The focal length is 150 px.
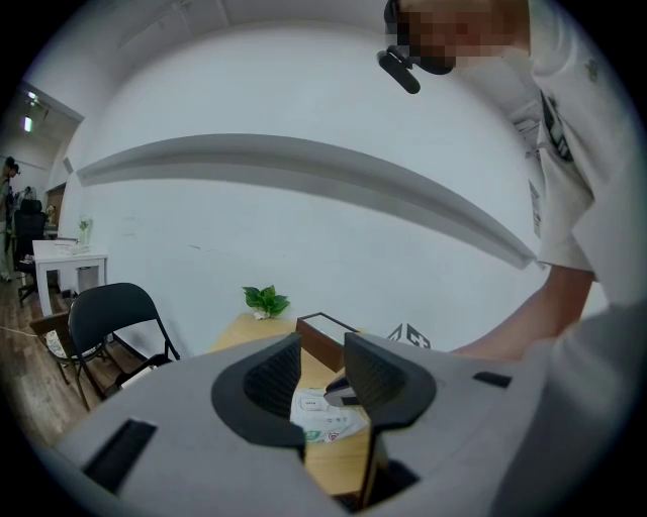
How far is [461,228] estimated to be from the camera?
0.75 metres

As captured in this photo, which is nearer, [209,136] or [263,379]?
[263,379]

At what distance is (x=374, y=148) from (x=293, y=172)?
1.239 feet

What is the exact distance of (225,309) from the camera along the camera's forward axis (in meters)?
0.67

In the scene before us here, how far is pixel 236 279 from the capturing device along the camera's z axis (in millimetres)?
672

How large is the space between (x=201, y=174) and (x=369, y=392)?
1032 millimetres

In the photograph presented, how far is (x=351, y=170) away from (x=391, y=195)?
240 millimetres

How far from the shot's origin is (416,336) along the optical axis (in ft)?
0.64

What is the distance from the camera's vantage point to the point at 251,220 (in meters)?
0.67

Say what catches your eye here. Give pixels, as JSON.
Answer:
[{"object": "pack", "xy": [321, 415]}]

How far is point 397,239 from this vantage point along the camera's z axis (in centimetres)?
71.8

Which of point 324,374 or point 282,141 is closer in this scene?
point 324,374

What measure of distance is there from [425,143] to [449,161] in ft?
0.52

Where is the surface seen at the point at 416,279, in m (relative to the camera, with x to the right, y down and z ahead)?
(0.492, 0.114, 0.737)

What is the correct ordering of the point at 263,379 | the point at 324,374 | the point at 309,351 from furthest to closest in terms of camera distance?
the point at 309,351 → the point at 324,374 → the point at 263,379

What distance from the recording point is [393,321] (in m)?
0.74

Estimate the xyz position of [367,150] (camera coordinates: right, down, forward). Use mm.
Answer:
(174, -425, 521)

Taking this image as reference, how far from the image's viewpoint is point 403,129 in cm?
53.0
